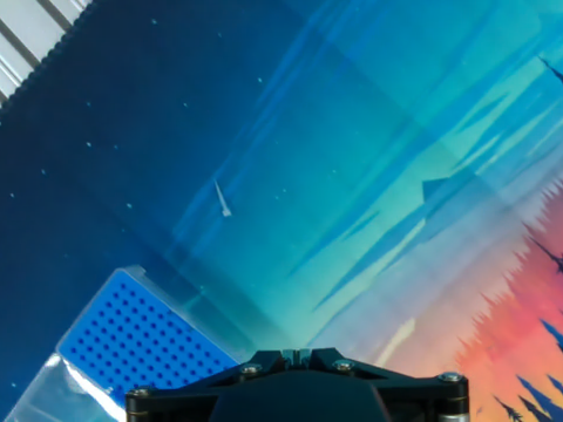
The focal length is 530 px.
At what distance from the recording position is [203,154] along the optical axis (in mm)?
434

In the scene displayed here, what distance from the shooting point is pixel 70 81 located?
17.47 inches

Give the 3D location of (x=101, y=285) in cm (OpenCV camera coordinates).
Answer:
(-14.8, 6.1, 44.3)

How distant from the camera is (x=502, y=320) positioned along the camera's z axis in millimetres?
413

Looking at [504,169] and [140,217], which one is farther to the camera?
[140,217]

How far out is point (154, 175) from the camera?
43.8 cm

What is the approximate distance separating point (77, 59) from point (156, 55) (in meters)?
0.07

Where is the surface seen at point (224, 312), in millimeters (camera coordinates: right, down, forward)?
(-46, 83, 433)

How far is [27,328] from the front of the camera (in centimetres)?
45.0

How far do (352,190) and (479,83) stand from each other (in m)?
0.13

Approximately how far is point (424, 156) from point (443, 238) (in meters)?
0.07

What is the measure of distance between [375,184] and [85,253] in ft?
0.80

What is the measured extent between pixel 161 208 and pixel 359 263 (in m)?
0.17

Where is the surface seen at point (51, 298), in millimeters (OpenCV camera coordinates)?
(-190, 72, 447)

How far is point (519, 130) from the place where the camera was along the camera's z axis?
16.13 inches

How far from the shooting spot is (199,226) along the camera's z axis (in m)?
0.43

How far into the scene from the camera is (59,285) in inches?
17.58

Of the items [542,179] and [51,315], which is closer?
[542,179]

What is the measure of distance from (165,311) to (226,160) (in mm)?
128

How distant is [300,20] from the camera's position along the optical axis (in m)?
0.42

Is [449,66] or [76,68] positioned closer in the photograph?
[449,66]
